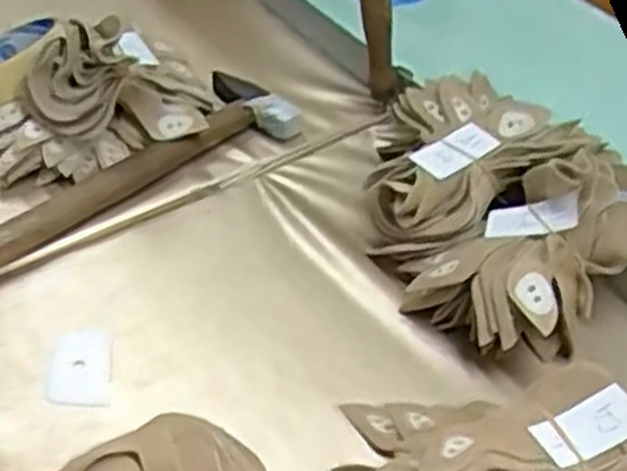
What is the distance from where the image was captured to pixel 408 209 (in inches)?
20.99

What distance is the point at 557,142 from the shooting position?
541 millimetres

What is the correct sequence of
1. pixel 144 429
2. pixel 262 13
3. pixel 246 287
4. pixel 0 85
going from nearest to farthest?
pixel 144 429
pixel 246 287
pixel 0 85
pixel 262 13

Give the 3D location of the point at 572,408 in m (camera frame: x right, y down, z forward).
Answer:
(0.122, 0.082, 0.432)

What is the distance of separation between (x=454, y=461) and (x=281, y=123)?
30.1 cm

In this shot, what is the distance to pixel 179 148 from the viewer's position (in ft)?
1.950

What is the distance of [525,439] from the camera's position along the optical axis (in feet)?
1.361

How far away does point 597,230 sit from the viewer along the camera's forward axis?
0.504m

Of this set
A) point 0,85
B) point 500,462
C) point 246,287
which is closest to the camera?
point 500,462

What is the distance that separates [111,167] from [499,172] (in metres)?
0.241

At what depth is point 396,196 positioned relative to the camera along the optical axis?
546 mm

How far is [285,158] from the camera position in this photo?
0.622 meters

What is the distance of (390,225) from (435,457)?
0.601 ft

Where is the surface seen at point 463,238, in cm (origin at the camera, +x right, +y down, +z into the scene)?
(8.7, 0.2, 53.0)

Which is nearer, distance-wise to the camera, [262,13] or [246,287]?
[246,287]

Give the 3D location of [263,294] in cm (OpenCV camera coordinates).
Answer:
(-2.9, 3.4, 52.8)

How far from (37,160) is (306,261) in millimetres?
185

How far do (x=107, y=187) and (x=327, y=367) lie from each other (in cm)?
18.6

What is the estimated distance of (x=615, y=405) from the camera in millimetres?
430

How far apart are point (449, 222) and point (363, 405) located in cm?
12.7

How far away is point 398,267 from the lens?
0.548m

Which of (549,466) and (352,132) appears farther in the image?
(352,132)

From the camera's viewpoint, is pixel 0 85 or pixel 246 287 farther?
pixel 0 85
